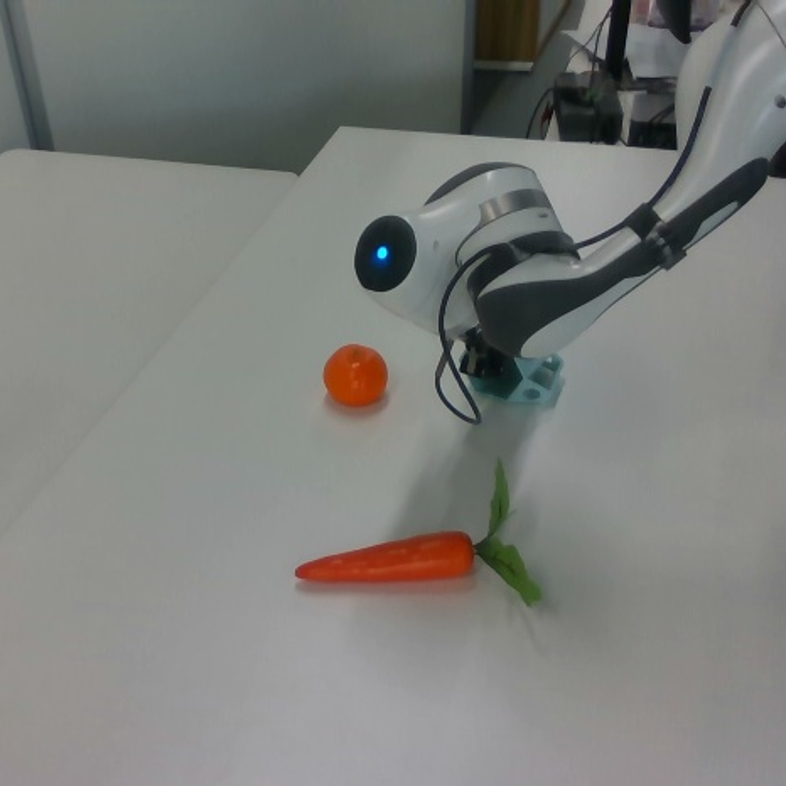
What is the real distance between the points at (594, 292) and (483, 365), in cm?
28.3
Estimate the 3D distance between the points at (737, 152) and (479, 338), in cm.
32.9
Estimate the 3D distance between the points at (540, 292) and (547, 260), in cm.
3.1
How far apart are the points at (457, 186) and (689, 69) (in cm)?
20.7
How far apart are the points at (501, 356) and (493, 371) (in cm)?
2.9
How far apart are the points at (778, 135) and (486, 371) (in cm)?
40.2
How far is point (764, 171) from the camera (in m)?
0.819
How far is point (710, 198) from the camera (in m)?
0.817
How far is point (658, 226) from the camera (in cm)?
83.3
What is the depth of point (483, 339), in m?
1.077
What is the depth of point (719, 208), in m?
0.825
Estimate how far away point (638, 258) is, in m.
0.840
